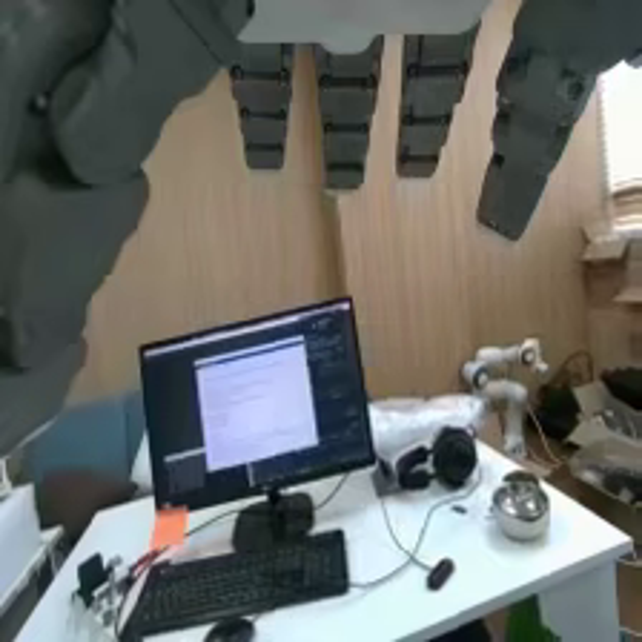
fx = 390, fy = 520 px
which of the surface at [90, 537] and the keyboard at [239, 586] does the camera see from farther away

the surface at [90, 537]

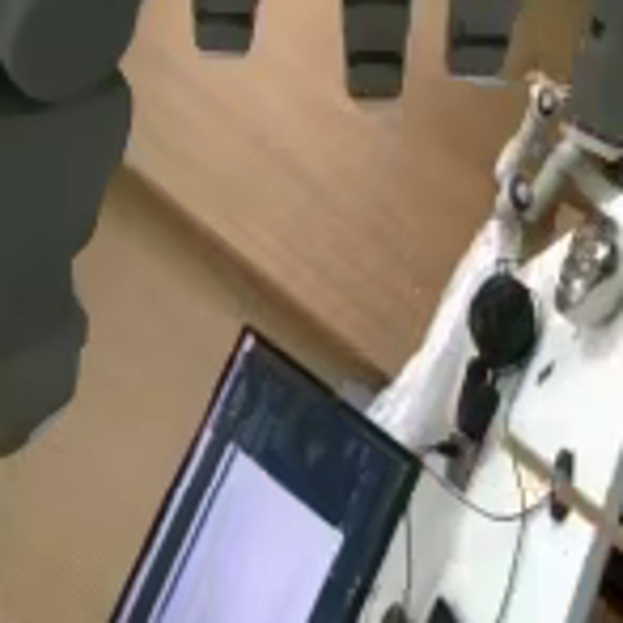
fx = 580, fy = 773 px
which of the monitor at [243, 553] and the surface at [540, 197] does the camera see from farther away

the surface at [540, 197]

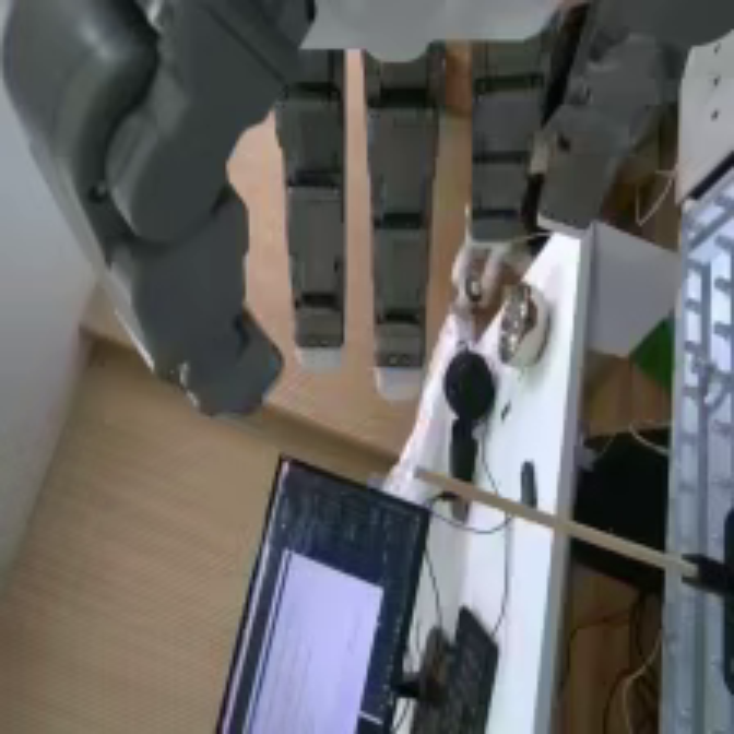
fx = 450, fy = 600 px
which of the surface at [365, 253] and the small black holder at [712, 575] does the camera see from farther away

the surface at [365, 253]

